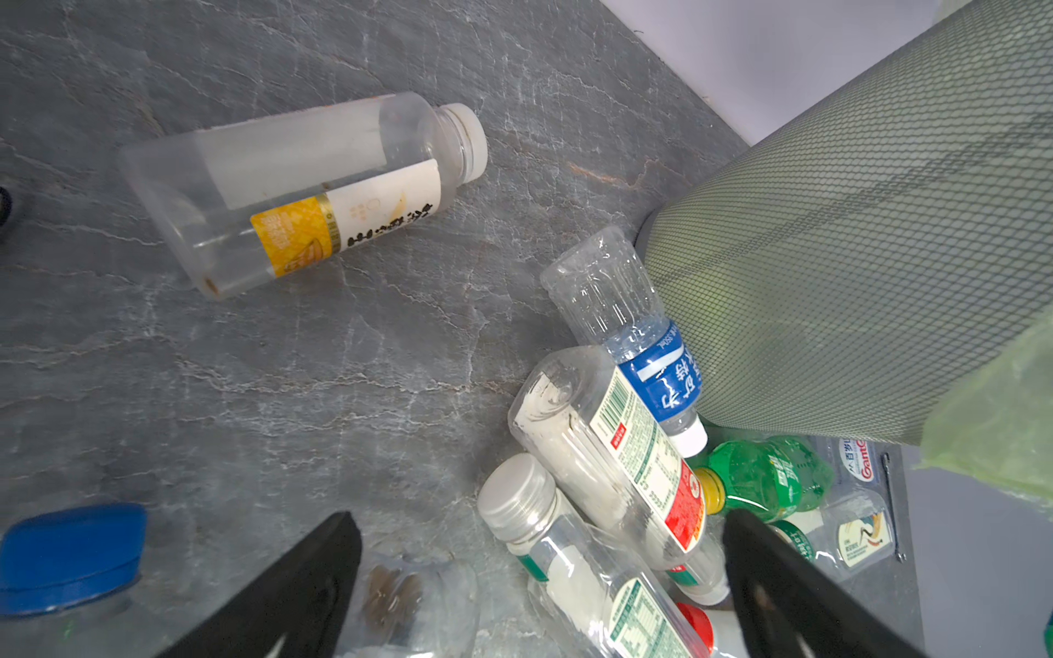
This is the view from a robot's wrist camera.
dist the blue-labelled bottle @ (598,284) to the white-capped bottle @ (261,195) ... 17.1 centimeters
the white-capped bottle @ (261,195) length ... 14.6 centimeters
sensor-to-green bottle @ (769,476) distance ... 28.8 centimeters
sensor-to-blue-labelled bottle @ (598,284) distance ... 22.9 centimeters
